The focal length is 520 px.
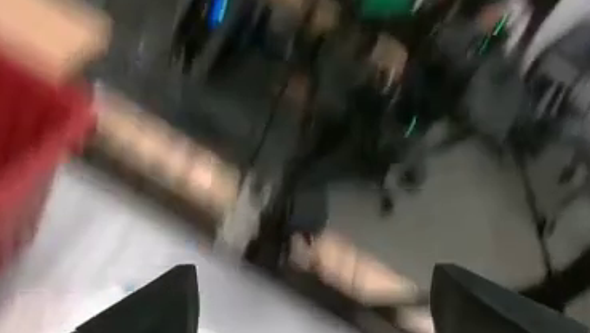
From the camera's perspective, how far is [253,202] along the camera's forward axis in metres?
0.94

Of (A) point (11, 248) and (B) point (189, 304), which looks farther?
(A) point (11, 248)

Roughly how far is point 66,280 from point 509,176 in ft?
14.06

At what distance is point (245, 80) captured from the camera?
3.07m

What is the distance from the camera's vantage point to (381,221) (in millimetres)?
2926

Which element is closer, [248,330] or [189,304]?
[189,304]

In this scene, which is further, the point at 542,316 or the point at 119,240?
the point at 119,240

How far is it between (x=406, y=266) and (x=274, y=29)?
1589 mm

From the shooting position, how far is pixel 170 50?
2.92 metres

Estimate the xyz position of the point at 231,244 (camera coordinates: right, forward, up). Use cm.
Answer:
(-10.6, 83.8, -12.7)

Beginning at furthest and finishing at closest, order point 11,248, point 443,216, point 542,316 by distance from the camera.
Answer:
point 443,216 → point 11,248 → point 542,316

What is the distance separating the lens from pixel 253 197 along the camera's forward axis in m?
0.95

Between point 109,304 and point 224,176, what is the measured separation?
1.262ft

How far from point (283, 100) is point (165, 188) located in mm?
2215

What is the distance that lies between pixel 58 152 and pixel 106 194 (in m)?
0.30

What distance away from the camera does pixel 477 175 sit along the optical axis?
4.10 meters

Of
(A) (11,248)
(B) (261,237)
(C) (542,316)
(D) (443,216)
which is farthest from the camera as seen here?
(D) (443,216)

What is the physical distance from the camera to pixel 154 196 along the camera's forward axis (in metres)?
0.83

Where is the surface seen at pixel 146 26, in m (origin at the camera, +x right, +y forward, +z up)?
(-0.859, 2.987, 0.801)

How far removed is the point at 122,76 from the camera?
8.311 feet

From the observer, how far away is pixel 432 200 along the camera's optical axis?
3424 mm

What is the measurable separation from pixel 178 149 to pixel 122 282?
0.33 meters

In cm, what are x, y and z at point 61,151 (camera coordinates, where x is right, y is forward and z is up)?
(-24.0, 52.0, 1.6)
